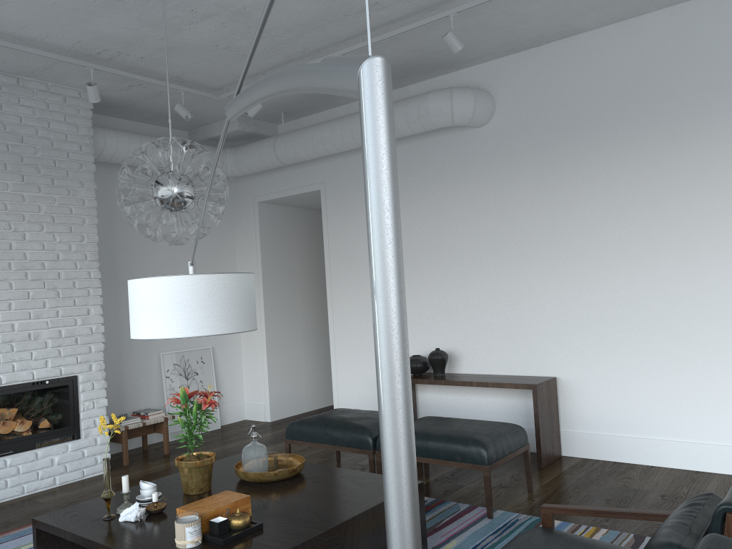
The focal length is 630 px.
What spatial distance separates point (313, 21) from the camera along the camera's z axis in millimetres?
4305

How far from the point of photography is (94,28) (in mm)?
4190

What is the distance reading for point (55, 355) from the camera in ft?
16.4

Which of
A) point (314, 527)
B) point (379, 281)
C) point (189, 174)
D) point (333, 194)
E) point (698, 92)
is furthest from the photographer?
point (333, 194)

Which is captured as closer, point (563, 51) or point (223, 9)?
point (223, 9)

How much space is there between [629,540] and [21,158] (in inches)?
193

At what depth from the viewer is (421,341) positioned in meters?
5.75

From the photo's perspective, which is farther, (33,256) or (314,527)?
(33,256)

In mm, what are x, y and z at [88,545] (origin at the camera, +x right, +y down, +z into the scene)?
(-1176, 1145, 2684)

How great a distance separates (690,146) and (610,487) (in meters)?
2.36

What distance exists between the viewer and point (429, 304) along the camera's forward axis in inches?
224

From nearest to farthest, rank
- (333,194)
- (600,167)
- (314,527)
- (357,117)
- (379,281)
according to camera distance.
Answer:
(379,281) < (314,527) < (600,167) < (357,117) < (333,194)

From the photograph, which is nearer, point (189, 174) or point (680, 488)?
point (189, 174)

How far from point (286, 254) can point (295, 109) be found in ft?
5.81

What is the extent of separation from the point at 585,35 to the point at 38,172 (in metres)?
4.36

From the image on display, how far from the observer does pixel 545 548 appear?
2.50 meters

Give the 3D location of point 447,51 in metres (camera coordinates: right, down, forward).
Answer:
(0.64, -1.76, 5.00)

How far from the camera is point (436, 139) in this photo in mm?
5613

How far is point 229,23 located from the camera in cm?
424

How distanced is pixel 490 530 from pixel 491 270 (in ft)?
7.67

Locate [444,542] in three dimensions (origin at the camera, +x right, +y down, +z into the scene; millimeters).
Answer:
(421, 1431, 3380)

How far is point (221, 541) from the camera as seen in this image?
252 cm

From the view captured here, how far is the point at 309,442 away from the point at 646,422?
7.99 ft
